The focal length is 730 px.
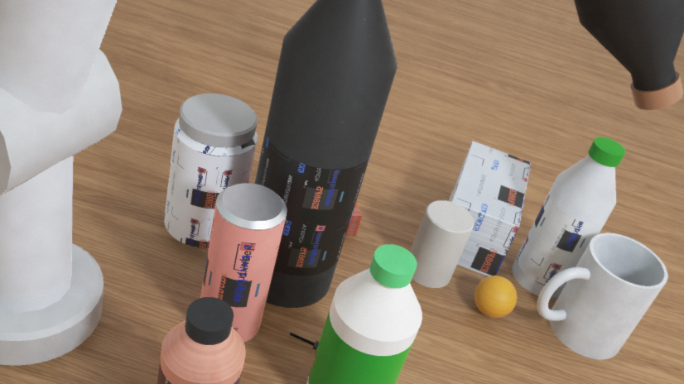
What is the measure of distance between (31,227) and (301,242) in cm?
20.7

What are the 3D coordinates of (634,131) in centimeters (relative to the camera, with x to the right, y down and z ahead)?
(44.5, -9.2, 110.1)

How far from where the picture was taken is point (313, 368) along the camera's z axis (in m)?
0.557

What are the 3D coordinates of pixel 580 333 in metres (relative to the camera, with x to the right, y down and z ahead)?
(0.223, 0.132, 0.676)

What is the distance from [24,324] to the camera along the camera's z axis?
1.730 feet

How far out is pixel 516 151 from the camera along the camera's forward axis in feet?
3.177

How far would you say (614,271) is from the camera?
2.325ft

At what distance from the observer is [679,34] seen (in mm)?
437

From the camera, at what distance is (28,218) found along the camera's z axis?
0.486 m

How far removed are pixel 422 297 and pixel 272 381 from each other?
7.28 inches

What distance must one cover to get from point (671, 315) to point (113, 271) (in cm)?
56.6

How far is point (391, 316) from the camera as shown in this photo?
496mm

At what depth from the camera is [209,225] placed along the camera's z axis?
25.97 inches

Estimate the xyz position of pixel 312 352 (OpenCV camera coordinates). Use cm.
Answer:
(-2.5, 13.5, 61.4)

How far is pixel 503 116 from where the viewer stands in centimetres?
104.0

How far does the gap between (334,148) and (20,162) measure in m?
0.219

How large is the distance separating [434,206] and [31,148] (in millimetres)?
378

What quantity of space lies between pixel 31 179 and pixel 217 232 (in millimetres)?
133
